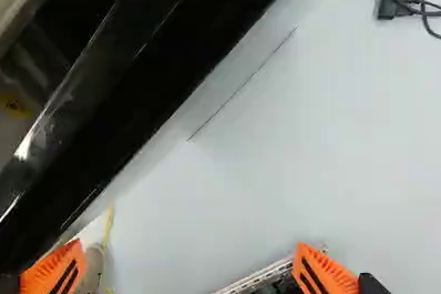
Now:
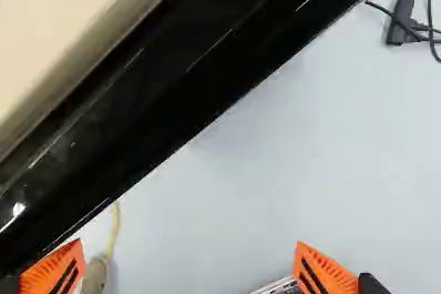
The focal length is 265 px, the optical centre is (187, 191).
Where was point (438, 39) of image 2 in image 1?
[430, 12]
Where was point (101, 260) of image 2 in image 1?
[97, 249]
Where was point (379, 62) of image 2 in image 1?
[371, 40]
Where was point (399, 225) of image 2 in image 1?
[394, 204]
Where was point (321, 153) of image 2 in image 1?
[314, 134]
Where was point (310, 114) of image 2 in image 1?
[302, 94]
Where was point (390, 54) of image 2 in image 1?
[382, 30]
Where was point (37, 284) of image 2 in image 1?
moved
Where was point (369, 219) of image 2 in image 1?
[363, 199]
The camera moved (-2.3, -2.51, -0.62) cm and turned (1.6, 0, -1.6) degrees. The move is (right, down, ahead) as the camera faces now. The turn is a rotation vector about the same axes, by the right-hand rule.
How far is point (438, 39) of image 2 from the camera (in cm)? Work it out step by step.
In image 1: (430, 12)
Lens distortion: too large to triangulate
Depth by eye: about 71.7 cm
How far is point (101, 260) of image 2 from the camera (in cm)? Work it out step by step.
In image 1: (97, 249)
Lens distortion: small
Without the rotation = (97, 249) rotated by (-1.6, 0, 1.6) degrees = (95, 254)
Shift in x = 95 - 101 = -6 px, too small to triangulate
Depth by eye: about 104.3 cm
